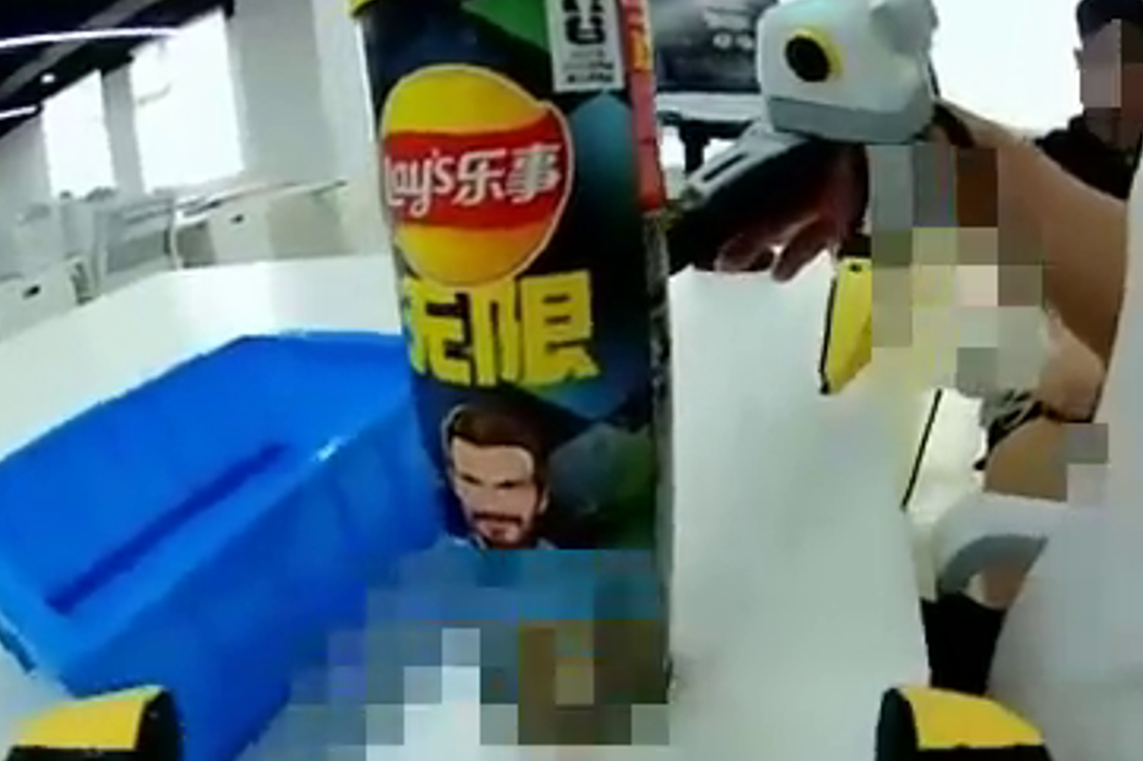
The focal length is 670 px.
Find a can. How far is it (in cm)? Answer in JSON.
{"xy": [509, 48], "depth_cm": 11.1}
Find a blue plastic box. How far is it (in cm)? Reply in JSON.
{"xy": [184, 522], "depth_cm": 31.4}
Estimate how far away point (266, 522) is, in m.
0.187
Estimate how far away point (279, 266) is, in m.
1.032
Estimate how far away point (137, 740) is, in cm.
7.8
